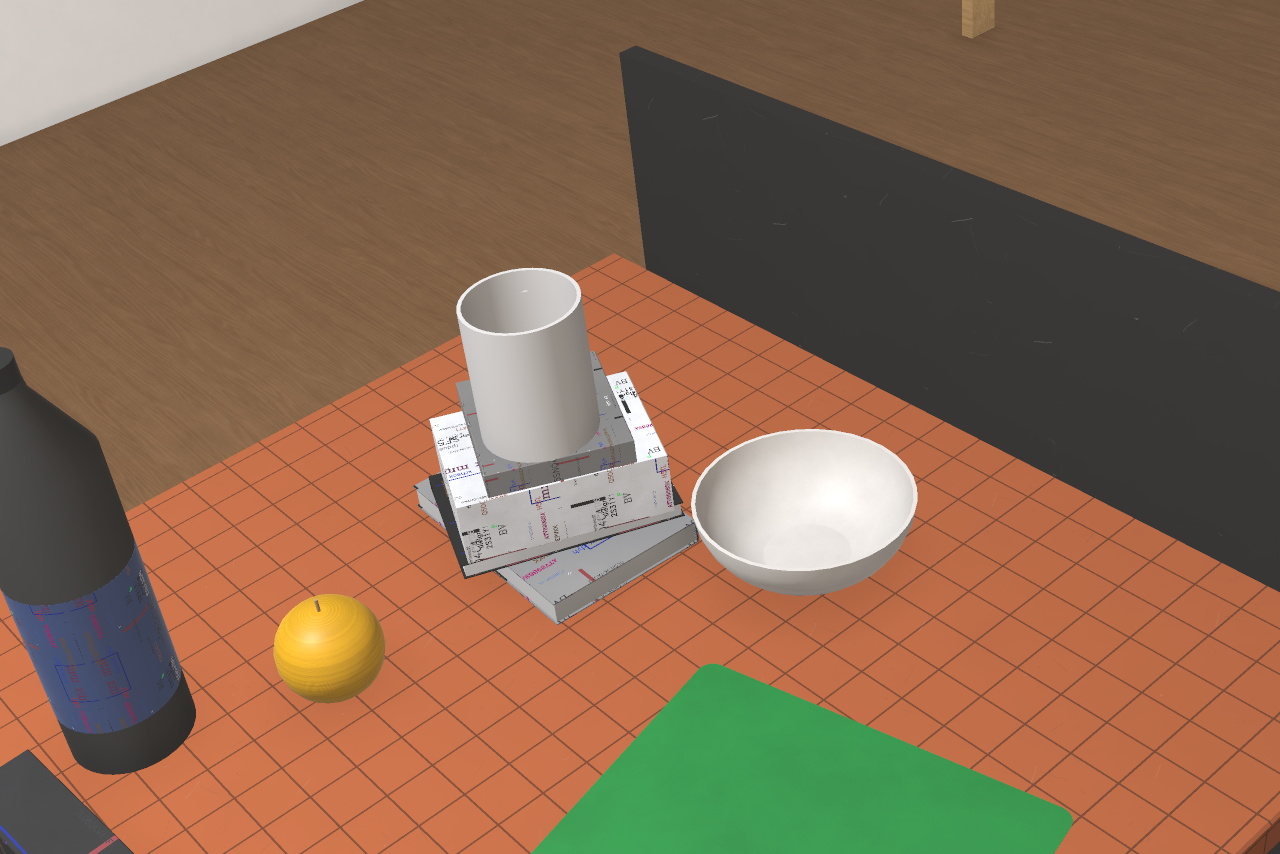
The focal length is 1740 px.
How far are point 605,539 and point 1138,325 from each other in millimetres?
417

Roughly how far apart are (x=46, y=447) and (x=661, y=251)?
76.7 centimetres

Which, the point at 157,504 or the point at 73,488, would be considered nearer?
the point at 73,488

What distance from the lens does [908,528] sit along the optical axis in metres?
1.22

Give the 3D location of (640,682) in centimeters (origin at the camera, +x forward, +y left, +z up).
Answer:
(119.9, 0.0, -17.6)

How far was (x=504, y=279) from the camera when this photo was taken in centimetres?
124.1

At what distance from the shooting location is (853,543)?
128.6cm

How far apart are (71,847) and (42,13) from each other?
10.823 ft

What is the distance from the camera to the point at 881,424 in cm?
140.7

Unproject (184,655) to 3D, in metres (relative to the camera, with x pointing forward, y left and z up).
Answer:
(1.273, 0.333, -0.167)

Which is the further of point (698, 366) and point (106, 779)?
point (698, 366)

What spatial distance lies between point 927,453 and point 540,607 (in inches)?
13.16

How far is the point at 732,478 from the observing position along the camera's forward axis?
4.297 ft

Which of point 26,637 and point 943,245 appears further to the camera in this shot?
point 943,245

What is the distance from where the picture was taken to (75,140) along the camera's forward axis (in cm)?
402.4

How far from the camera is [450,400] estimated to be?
150.1 centimetres

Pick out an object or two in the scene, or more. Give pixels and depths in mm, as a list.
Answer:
- mug (529, 368): 1187 mm

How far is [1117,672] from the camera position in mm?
1158
